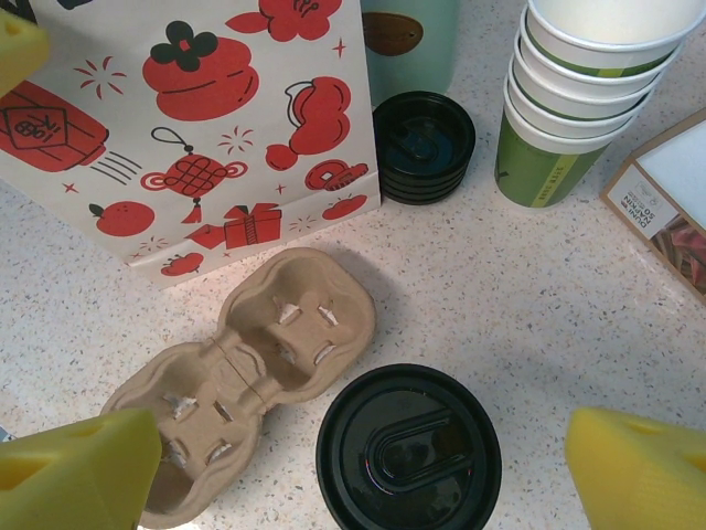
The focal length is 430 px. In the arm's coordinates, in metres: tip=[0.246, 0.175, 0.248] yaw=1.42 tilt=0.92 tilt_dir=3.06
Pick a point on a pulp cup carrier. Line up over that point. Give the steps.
Pulp cup carrier: pixel (248, 370)
Going straight down, the gripper lands at: (383, 456)
Error right in the image ~ -0.095 m
Error up in the image ~ 0.059 m
Image right, in the arm's axes = (cos(yaw), sin(yaw)) = (cos(1.42), sin(1.42)) = (0.150, 0.989)
Image up, in the arm's axes = (-sin(yaw), cos(yaw)) = (-0.989, 0.150)
Move = error right * image right + error up * image up = -0.095 * (0.150, 0.989) + 0.059 * (-0.989, 0.150) = (-0.073, -0.085) m
Target = tip + move = (0.246, 0.175) + (-0.073, -0.085) = (0.173, 0.090) m
Distance to move = sqrt((-0.073)**2 + (-0.085)**2) = 0.112 m
Lined up to begin with (within 0.02 m)? 0.112 >= 0.02, so no
